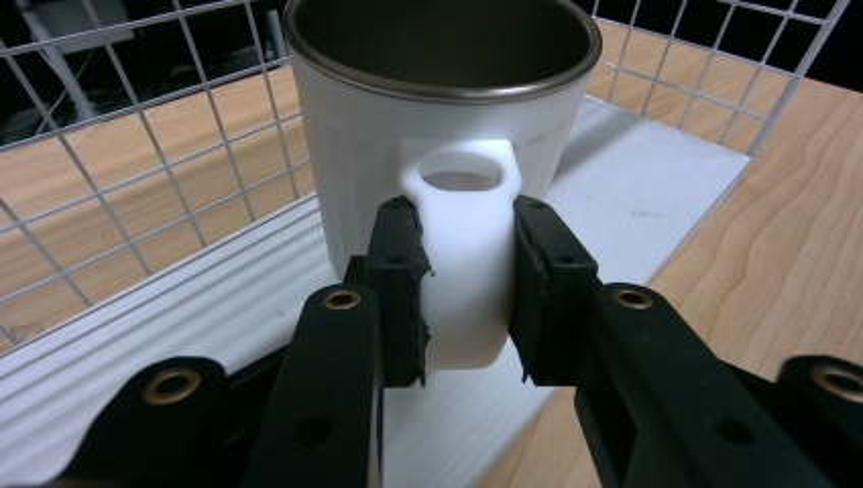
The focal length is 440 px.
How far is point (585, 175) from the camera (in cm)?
24.2
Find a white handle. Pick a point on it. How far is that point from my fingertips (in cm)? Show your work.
Where the fingertips would meet: pixel (451, 225), depth ~ 10.8 cm
White handle: pixel (458, 175), depth ~ 11.0 cm
Ahead = object depth - fingertip depth = 11.0 - 10.8 = 0.2 cm
Right of the fingertips ~ 0.2 cm
Down from the fingertips ~ -1.2 cm
Straight-line distance = sqrt(ahead**2 + right**2 + down**2) = sqrt(0.2**2 + 0.2**2 + (-1.2)**2) = 1.2 cm
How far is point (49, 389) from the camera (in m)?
0.152
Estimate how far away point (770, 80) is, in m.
0.371
